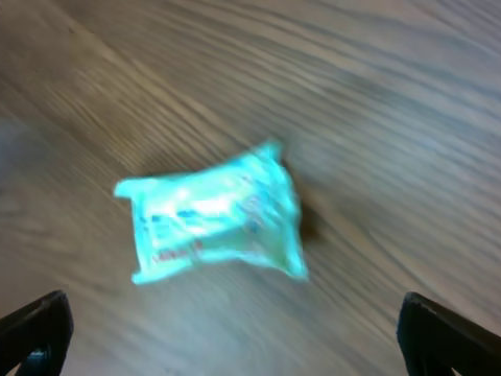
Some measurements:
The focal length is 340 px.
To get my fingers lined up with the teal packet, which way and how far do I move sideways (millimetres)?
=> left 12
What forward advance puts the fingertips level with the teal packet (millimetres)? Just the number.
=> 127
